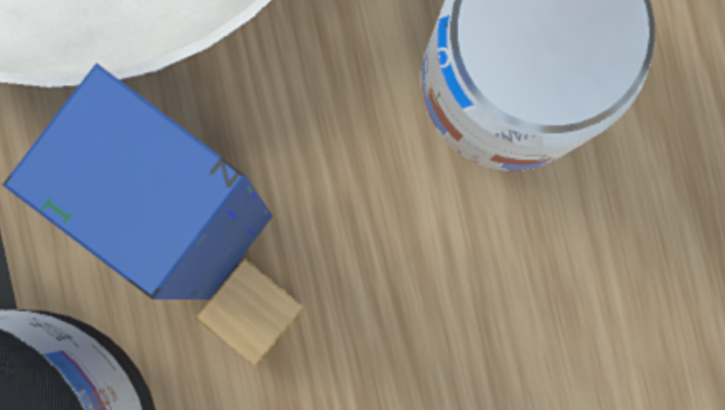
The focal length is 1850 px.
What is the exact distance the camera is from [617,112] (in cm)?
52.5

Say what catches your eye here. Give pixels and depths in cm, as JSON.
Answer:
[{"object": "jar", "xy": [537, 50], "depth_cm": 50.7}, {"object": "block", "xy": [249, 312], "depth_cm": 59.5}, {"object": "box", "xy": [140, 191], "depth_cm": 42.0}]

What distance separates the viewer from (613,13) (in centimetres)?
50.8

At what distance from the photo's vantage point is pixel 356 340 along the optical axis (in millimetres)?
620

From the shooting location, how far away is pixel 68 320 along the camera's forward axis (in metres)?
0.596

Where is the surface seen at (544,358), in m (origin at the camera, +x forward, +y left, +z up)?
(0.621, -0.061, -0.051)

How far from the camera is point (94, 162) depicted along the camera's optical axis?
1.378 ft

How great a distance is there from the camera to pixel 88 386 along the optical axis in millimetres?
489

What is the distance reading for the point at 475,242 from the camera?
62.2 centimetres

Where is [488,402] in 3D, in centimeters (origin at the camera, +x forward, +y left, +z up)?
(61.9, -4.2, -6.6)

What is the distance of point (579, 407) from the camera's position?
620mm
